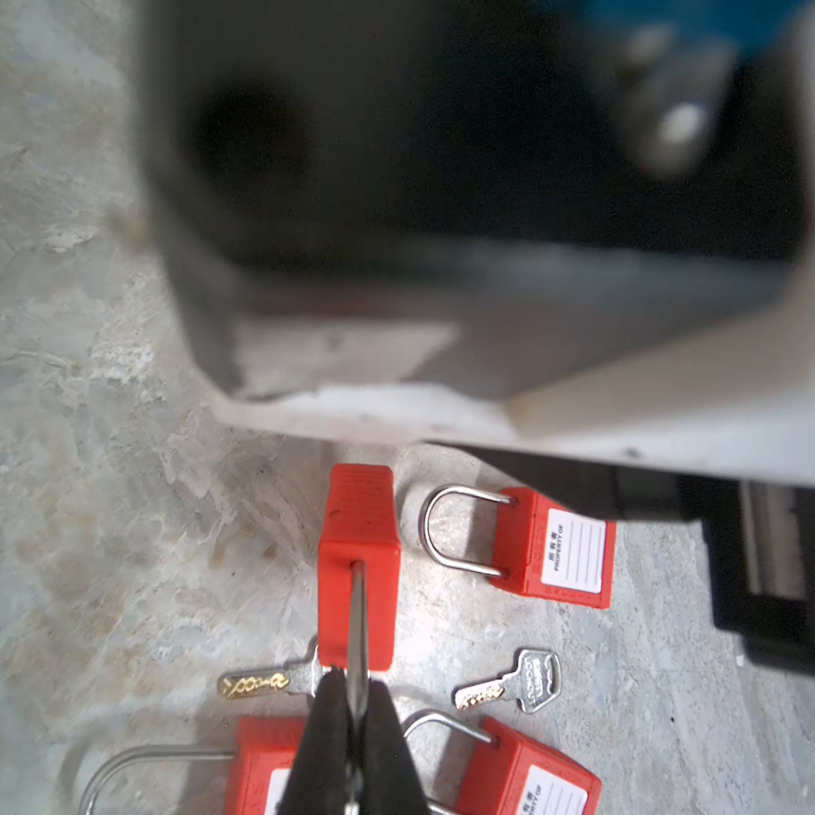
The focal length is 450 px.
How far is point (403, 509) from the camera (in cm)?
17.9
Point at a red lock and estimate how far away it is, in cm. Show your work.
Pixel: (358, 538)
Edges: (318, 564), (399, 569)
Size in the image = √((399 − 318)² + (569 − 564)²) = 81 px
Real size ≈ 2.0 cm
Distance = focal length × real size ÷ size in the image = 450 × 2.0 ÷ 81 = 11.1 cm
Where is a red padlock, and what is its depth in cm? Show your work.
Pixel: (553, 547)
Edges: (419, 524), (613, 556)
Size in the image = √((613 − 419)² + (556 − 524)²) = 197 px
Real size ≈ 8.3 cm
Distance = focal length × real size ÷ size in the image = 450 × 8.3 ÷ 197 = 19.0 cm
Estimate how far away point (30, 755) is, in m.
0.133
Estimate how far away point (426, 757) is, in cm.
17.3
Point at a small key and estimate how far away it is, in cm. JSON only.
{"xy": [530, 683], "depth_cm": 19.1}
